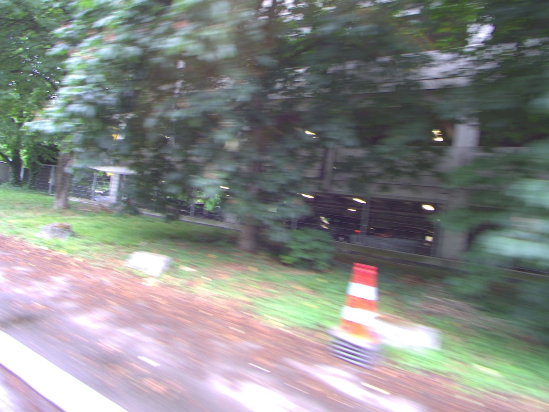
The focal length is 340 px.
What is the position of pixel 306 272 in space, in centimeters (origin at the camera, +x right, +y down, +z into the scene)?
(66, 130, 687)

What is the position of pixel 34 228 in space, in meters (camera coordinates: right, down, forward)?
(-5.98, 0.54, 8.28)

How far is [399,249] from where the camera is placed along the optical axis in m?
10.7

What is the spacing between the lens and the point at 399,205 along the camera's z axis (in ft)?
58.6

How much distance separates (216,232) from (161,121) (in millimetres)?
6421

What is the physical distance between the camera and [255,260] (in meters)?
7.09

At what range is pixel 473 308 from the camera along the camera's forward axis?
5607mm

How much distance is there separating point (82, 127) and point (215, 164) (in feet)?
7.53

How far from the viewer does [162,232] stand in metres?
9.30

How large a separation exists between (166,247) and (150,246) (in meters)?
0.37

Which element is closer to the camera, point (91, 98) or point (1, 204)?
point (91, 98)

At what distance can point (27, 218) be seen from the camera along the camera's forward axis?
994cm

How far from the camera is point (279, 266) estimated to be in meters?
6.79

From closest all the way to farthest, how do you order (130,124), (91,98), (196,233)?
(91,98), (130,124), (196,233)

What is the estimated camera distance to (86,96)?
4.63 m

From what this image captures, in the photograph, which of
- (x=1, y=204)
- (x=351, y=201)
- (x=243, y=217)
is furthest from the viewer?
(x=351, y=201)

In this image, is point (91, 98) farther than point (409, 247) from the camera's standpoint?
No

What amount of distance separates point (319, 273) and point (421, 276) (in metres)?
2.79

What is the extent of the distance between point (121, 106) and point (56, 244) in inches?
128

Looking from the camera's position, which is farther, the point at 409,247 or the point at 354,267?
the point at 409,247

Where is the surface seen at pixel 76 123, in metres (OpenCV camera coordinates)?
(-3.05, -1.23, 5.17)

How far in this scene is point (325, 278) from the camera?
253 inches

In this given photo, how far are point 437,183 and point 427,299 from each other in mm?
5018
